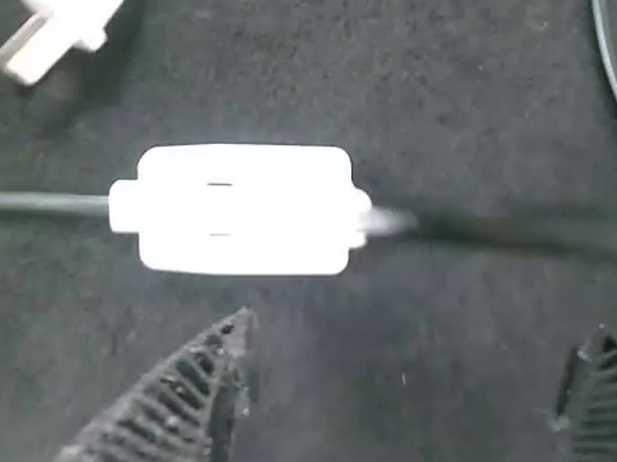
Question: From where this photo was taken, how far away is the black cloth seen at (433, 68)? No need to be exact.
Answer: 7 in

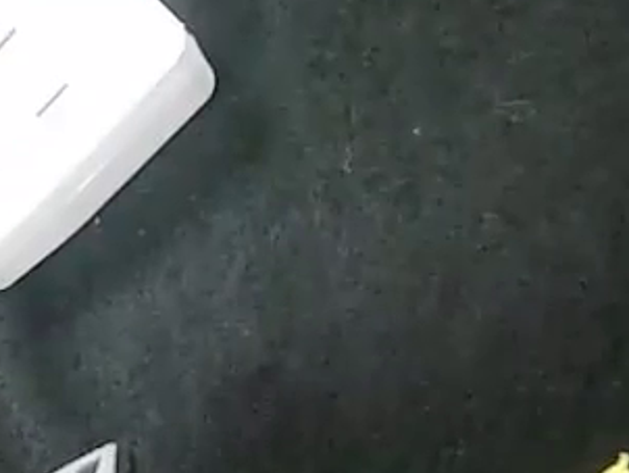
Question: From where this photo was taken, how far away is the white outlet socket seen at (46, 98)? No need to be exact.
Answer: 5 in

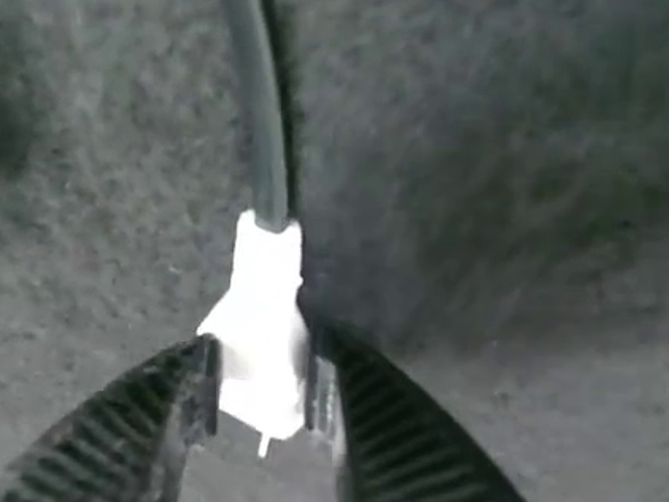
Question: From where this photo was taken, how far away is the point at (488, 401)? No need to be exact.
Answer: 5 in

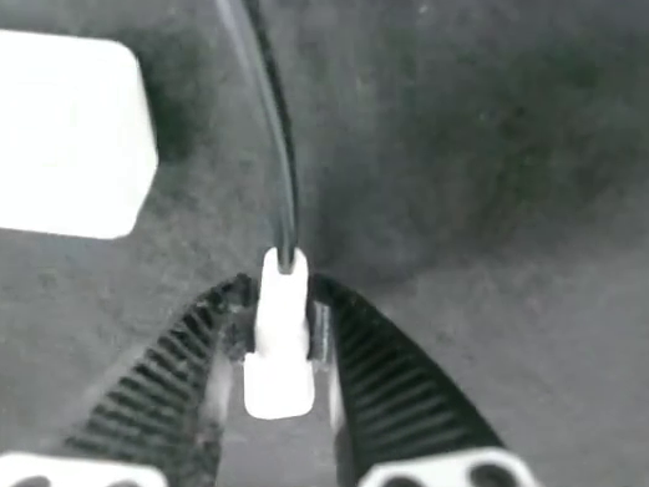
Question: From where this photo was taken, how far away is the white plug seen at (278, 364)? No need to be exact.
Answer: 5 in

